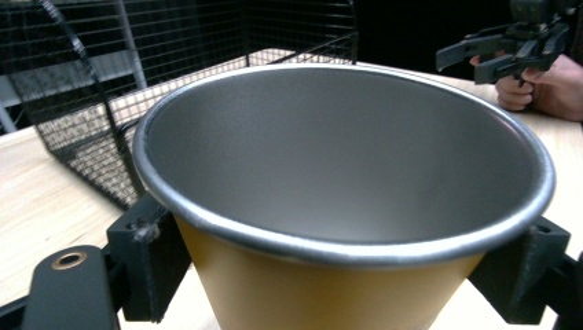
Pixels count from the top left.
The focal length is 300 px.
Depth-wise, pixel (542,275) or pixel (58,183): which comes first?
pixel (542,275)
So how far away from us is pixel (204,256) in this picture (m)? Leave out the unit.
0.053
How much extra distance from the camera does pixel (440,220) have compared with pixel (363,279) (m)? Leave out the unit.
0.035
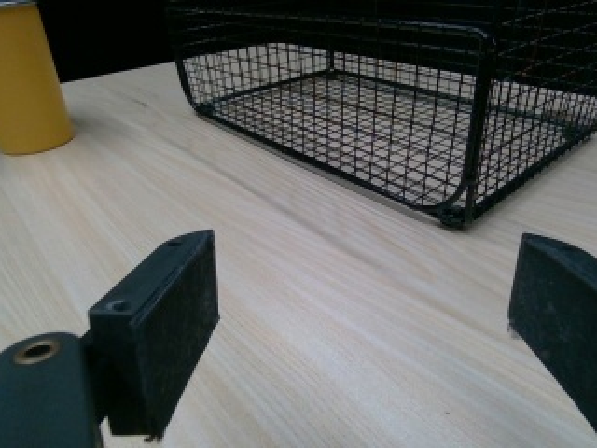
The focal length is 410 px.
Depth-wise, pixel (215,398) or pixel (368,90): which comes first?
pixel (215,398)
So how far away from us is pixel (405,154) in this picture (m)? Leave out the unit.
0.313
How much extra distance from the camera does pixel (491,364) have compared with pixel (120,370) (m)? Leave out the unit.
0.091
